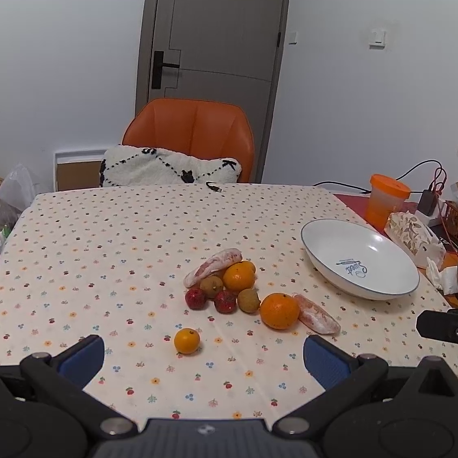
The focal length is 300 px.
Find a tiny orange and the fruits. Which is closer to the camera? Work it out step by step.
Tiny orange: at (187, 340), depth ~ 28.2 cm
Fruits: at (238, 277), depth ~ 35.6 cm
Compare the depths: 28.2 < 35.6
Closer to the camera: tiny orange
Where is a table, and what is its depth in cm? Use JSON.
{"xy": [87, 247], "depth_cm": 42.3}
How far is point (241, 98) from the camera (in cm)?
169.9
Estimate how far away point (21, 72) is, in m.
1.201
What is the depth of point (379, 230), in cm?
60.2
